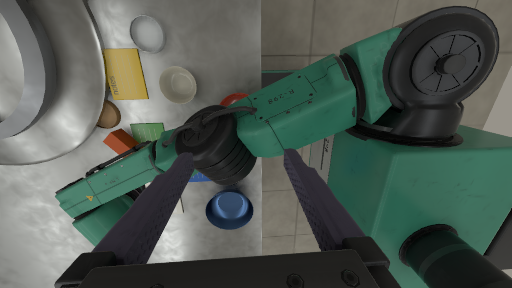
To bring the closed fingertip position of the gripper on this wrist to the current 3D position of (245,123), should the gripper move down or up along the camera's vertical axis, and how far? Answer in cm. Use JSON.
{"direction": "up", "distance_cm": 3.8}

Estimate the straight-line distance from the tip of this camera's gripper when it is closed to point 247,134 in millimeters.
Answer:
53

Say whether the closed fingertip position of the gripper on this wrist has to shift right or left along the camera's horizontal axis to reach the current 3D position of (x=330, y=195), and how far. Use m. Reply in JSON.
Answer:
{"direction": "right", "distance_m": 0.056}

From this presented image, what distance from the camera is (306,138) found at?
22.6 centimetres

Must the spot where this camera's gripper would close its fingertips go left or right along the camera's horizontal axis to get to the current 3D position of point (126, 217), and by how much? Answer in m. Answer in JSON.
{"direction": "left", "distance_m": 0.046}

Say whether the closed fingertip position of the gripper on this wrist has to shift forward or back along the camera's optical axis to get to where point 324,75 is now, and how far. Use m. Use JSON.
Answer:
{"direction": "forward", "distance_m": 0.043}

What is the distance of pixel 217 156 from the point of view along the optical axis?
8.39 inches

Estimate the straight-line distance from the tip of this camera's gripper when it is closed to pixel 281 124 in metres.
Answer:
0.065

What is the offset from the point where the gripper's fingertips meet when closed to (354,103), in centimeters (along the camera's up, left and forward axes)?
(5.6, -11.9, 2.8)

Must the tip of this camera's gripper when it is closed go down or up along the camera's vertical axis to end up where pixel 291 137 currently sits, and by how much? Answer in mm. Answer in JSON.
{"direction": "up", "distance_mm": 21}

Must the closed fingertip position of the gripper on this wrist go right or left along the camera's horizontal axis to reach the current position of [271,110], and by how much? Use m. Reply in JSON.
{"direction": "right", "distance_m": 0.033}

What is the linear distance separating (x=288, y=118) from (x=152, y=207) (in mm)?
148

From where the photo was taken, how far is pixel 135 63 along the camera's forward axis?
0.567 meters

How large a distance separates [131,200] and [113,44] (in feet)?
1.556

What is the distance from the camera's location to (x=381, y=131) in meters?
0.206

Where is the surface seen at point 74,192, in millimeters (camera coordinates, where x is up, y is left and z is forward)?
(-79, 295, 300)

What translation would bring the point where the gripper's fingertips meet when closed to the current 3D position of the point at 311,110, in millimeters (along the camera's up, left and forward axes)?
(49, -73, 27)

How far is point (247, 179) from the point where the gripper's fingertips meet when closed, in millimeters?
603

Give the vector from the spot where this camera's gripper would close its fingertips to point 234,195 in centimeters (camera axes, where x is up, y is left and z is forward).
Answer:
(-20.1, 7.5, 60.4)

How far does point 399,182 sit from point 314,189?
13.1 cm
